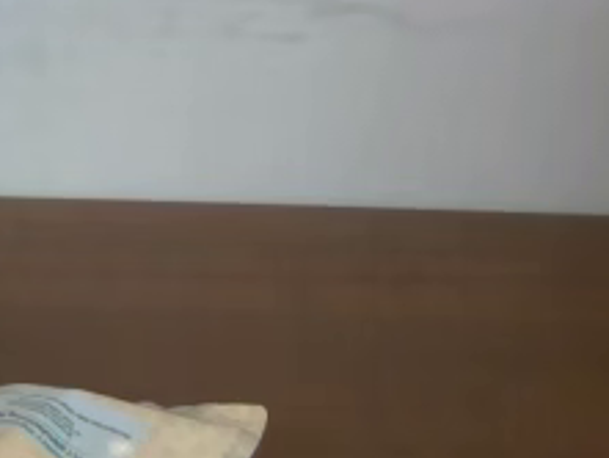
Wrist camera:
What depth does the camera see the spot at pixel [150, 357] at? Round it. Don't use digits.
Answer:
Seventeen inches.
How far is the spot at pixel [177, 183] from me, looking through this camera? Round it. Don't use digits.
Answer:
Twenty-five inches.
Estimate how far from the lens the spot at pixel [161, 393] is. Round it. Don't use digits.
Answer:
Sixteen inches.
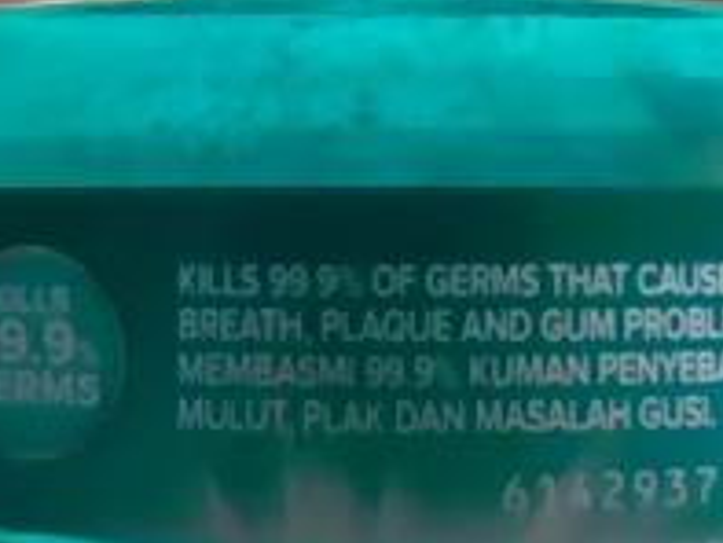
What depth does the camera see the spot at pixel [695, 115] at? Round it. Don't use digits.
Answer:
Three inches.
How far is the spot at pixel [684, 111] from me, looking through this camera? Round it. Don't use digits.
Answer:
Three inches.
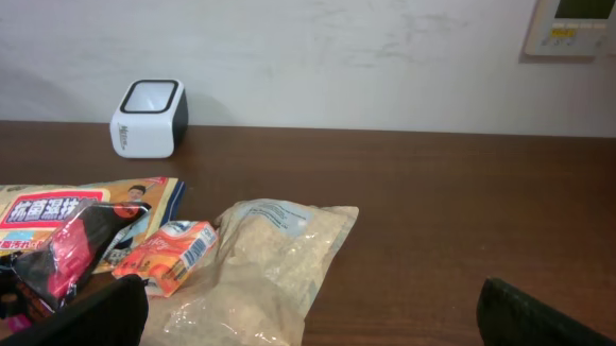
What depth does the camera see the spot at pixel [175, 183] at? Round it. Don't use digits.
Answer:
Sixteen inches.
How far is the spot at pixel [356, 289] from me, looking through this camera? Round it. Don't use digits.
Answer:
Twelve inches.
